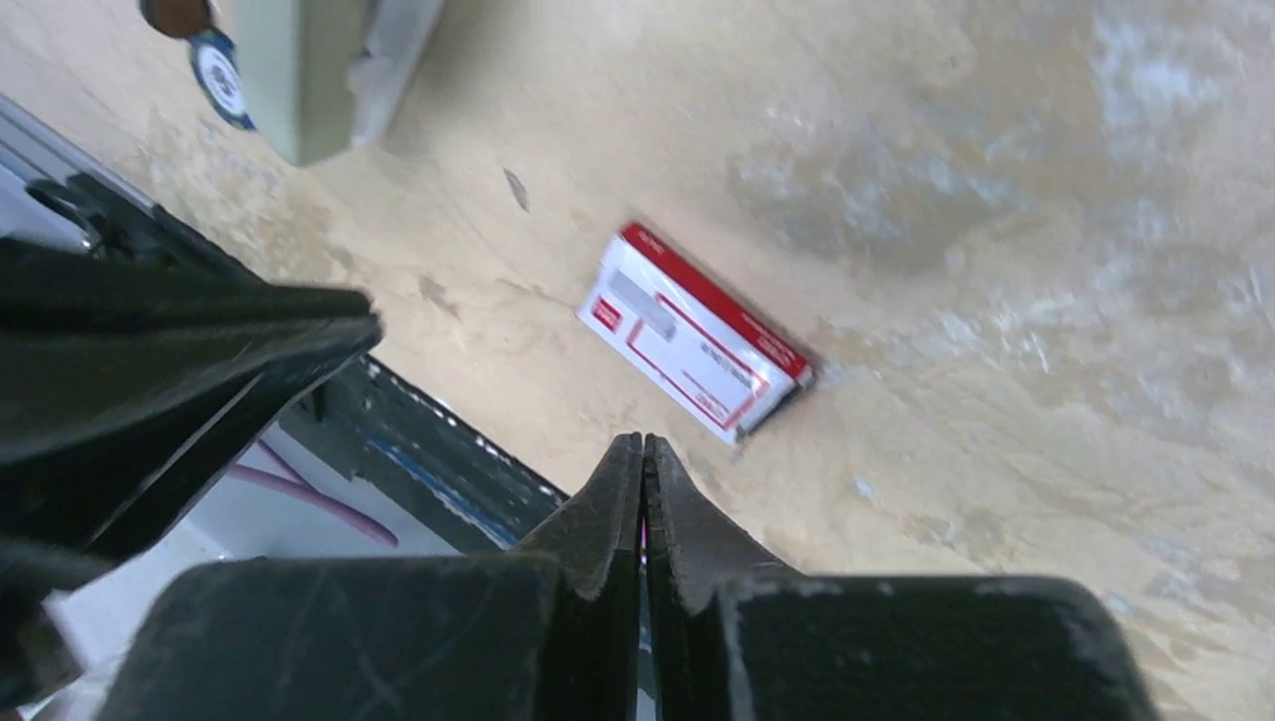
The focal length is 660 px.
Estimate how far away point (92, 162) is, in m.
0.376
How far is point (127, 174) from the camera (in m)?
0.364
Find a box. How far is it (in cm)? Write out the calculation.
Position in the image: (695, 335)
Opposite edges: (601, 259), (775, 407)
Size in the image = sqrt((775 - 601)^2 + (407 - 259)^2) = 228 px
True size ≈ 6.9 cm
Depth = focal length * true size / size in the image = 660 * 6.9 / 228 = 20.0 cm
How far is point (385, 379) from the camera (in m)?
0.332
